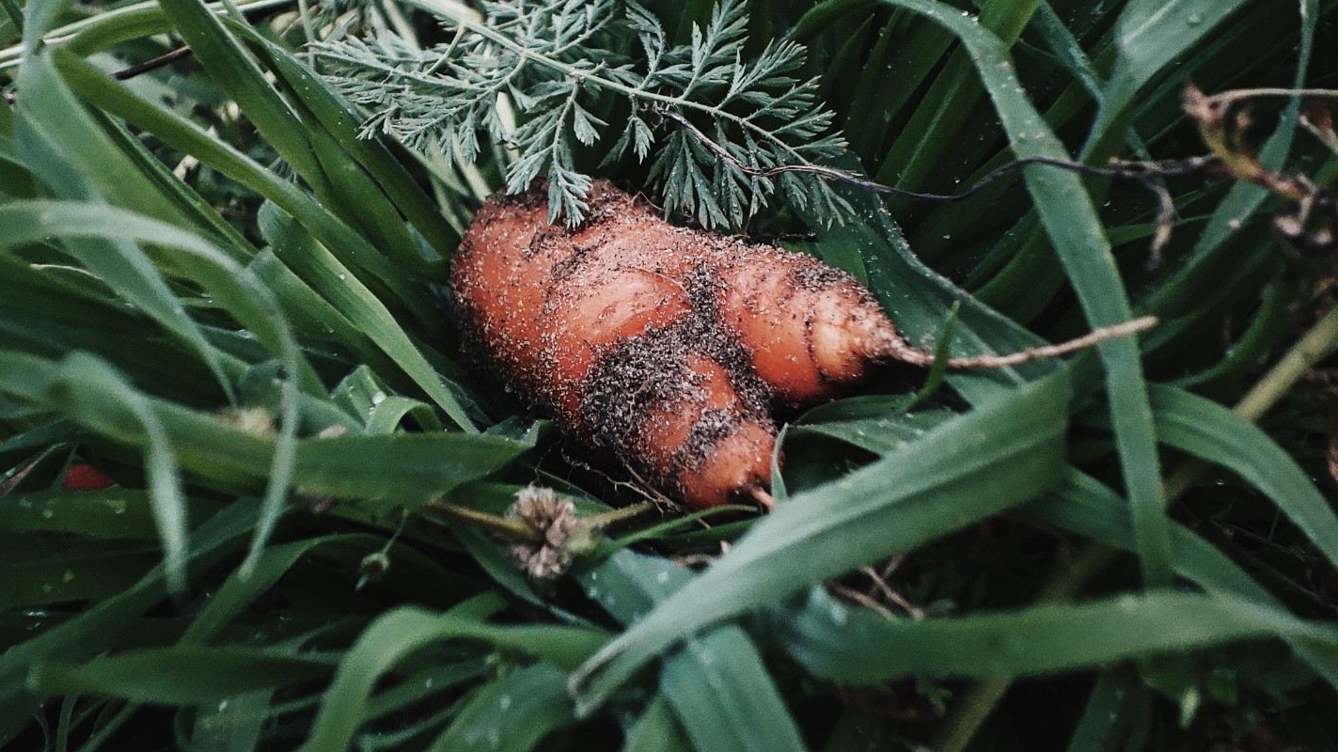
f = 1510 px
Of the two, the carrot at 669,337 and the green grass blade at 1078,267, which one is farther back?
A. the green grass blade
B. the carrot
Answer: B. the carrot
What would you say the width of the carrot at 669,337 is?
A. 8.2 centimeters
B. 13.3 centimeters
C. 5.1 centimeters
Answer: C. 5.1 centimeters
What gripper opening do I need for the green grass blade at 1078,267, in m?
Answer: 0.008 meters
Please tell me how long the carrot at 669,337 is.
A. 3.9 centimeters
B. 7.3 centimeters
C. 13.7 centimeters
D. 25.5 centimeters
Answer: C. 13.7 centimeters
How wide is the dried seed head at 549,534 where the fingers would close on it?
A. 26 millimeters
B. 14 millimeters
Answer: B. 14 millimeters
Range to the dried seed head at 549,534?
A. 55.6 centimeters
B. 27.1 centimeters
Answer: B. 27.1 centimeters
